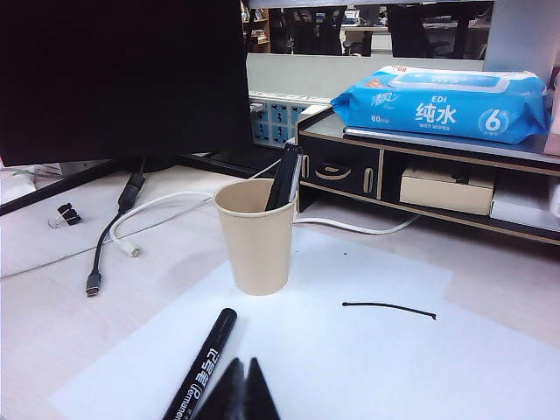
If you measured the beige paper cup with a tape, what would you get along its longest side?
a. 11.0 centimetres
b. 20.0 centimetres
a
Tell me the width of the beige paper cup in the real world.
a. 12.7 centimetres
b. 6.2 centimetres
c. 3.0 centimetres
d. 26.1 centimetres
b
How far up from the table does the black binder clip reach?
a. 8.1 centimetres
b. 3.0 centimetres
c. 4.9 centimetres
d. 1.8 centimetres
d
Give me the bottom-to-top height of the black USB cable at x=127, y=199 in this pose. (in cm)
1.6 centimetres
